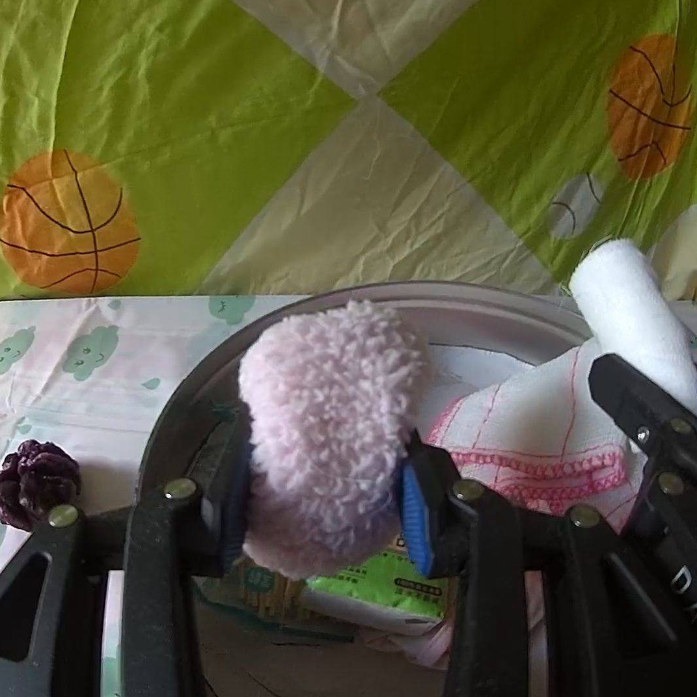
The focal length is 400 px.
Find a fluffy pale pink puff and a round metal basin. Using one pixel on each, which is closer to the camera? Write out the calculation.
Fluffy pale pink puff: at (328, 429), depth ≈ 9.2 cm
Round metal basin: at (399, 295), depth ≈ 24.4 cm
Depths: 9.2 < 24.4
Closer to the camera: fluffy pale pink puff
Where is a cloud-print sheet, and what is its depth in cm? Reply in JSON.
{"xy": [74, 364], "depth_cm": 26.7}
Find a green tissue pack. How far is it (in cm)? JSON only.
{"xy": [380, 591], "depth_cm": 10.9}
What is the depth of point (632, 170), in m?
0.285
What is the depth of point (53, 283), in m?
0.316
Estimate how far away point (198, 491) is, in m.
0.077
